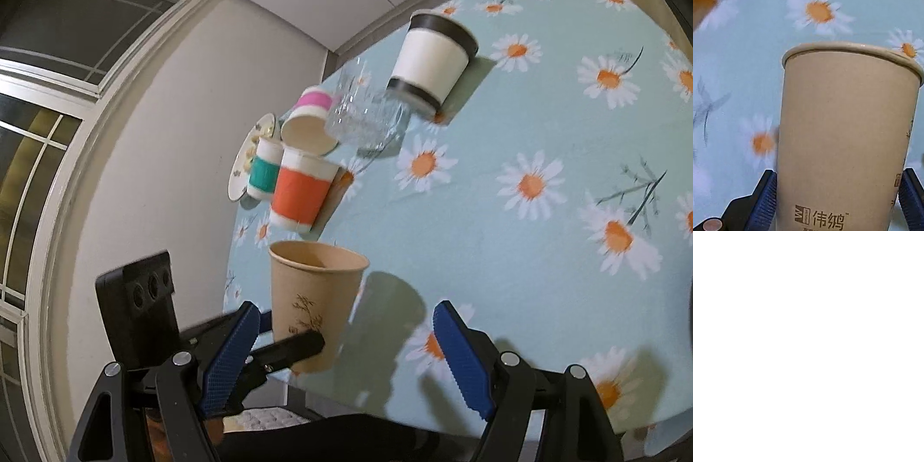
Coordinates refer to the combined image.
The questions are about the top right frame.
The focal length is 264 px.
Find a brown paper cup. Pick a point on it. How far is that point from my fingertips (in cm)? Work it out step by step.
Where the fingertips would meet: pixel (840, 178), depth ≈ 13.1 cm
Brown paper cup: pixel (846, 153), depth ≈ 9.5 cm
Forward = object depth − fingertip depth = 9.5 − 13.1 = -3.6 cm
Right of the fingertips ≈ 0.2 cm
Down from the fingertips ≈ -1.9 cm
Total distance = √(forward² + right² + down²) = √((-3.6)² + 0.2² + (-1.9)²) = 4.1 cm
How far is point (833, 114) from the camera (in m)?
0.096
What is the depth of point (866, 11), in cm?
26.5
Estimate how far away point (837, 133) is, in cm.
9.5
